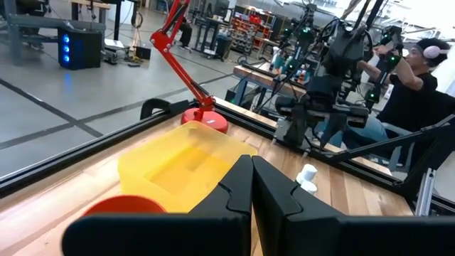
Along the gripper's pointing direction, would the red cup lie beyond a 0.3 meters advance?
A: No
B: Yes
A
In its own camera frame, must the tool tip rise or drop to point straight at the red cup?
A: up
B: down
B
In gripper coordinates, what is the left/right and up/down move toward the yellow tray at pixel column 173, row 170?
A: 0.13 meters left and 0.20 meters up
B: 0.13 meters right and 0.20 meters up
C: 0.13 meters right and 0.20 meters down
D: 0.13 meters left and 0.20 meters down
D
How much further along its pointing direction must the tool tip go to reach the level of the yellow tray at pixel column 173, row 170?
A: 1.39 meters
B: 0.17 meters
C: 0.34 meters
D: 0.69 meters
C
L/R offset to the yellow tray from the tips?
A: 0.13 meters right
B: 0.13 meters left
B
